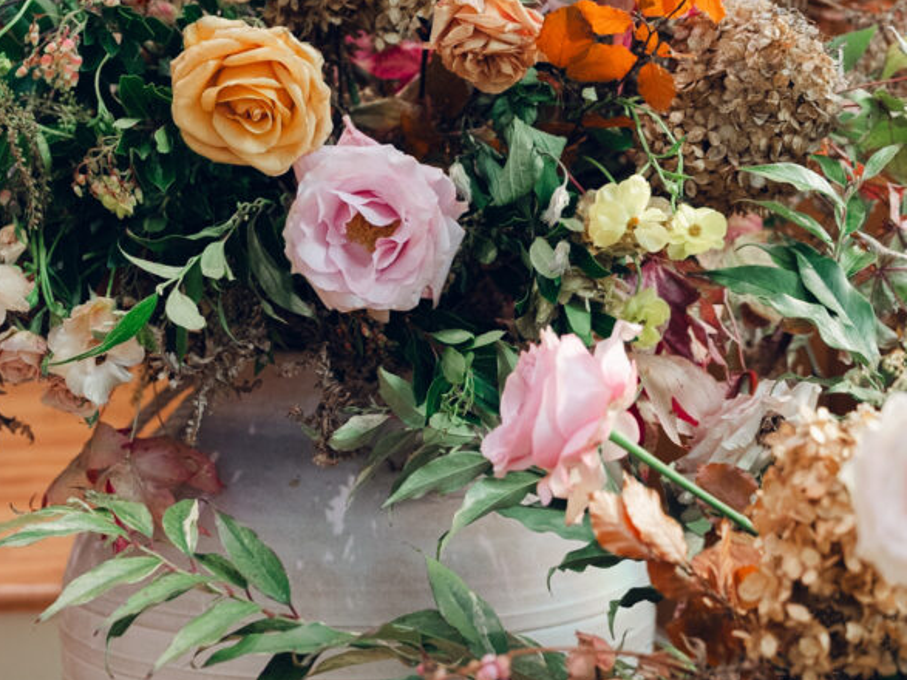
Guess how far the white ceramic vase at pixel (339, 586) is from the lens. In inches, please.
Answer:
around 65.3 in
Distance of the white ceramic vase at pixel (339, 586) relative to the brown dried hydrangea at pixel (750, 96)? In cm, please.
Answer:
around 41.0 cm
